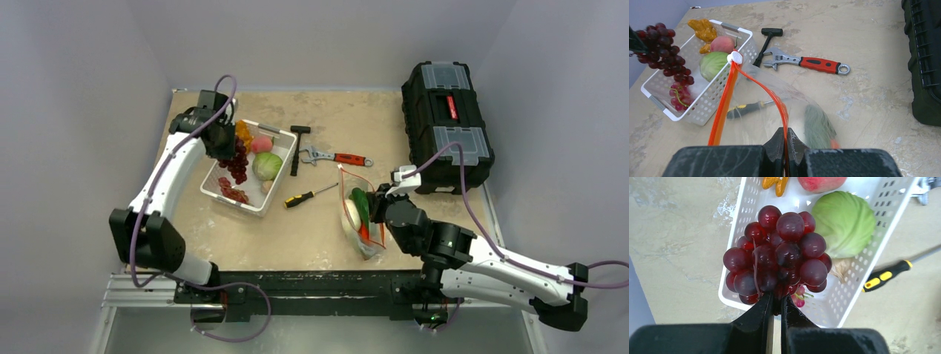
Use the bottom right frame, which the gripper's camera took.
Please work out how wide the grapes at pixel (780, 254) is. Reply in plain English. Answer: A gripper closing on the grapes at pixel (780, 254) needs an opening of about 1.9 cm.
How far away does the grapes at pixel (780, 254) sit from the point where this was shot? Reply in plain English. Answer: From the lens, the grapes at pixel (780, 254) is about 11.5 cm away.
